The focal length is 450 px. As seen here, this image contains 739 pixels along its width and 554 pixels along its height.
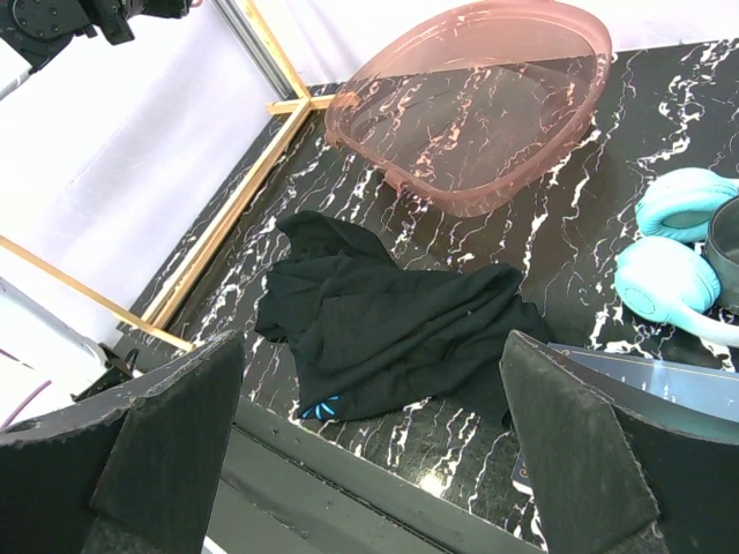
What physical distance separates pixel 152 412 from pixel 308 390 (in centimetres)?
47.5

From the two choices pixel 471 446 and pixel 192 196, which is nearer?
pixel 471 446

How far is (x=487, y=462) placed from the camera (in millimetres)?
454

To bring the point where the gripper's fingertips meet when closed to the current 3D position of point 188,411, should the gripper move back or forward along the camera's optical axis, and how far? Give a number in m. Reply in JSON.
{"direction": "back", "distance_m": 0.043}

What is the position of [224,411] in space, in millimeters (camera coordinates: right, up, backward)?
(-43, -37, -130)

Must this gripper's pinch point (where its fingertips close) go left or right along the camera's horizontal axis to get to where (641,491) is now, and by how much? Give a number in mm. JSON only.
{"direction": "right", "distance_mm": 44}

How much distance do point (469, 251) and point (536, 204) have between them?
0.109 meters

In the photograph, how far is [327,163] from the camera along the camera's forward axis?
0.876 m

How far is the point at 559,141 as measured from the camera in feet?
1.701

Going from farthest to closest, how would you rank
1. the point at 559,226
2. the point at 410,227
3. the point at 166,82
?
1. the point at 166,82
2. the point at 410,227
3. the point at 559,226

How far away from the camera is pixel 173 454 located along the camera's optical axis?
0.098 m

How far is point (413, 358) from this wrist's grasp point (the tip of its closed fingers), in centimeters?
37.2

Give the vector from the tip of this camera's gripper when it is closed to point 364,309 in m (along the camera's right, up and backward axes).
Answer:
(-0.010, -0.014, -0.391)

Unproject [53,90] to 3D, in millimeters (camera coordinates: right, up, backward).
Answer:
(-548, 327, -764)

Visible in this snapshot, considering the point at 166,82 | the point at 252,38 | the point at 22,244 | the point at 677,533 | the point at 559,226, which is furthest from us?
the point at 252,38

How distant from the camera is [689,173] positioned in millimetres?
449

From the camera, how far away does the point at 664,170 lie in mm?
549

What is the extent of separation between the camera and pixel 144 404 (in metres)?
0.087

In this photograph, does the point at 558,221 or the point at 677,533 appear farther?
the point at 558,221

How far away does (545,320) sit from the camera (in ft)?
1.674

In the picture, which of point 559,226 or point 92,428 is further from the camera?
point 559,226

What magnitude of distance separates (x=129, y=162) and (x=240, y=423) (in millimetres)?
578

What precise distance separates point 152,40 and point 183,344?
603 mm

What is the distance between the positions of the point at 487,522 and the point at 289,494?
0.231 meters

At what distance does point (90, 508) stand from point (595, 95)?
593 millimetres

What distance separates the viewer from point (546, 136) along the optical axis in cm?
66.5

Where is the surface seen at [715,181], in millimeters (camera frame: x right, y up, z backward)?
(332, 98, -435)
